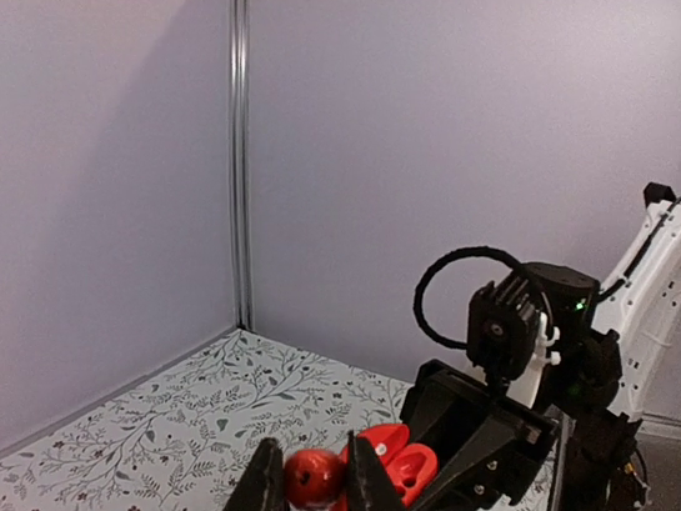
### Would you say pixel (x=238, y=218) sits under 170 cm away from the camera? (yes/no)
Yes.

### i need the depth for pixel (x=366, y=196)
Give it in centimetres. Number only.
80

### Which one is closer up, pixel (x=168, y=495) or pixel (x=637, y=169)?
pixel (x=168, y=495)

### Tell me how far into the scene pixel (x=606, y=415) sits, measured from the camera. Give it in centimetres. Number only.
44

